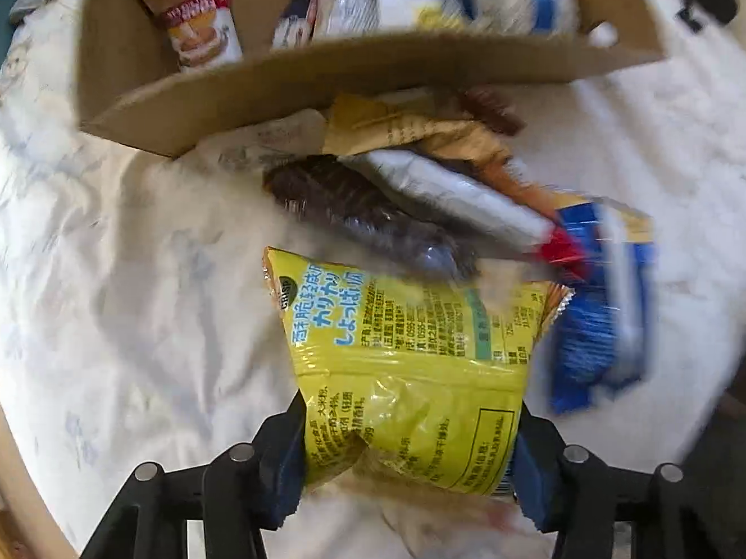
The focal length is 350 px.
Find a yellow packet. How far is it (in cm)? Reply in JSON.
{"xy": [404, 370], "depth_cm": 8.7}
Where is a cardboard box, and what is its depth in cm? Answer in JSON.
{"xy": [154, 106], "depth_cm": 7.2}
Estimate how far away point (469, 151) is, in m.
0.109
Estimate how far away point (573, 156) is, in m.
0.185
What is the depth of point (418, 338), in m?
0.091
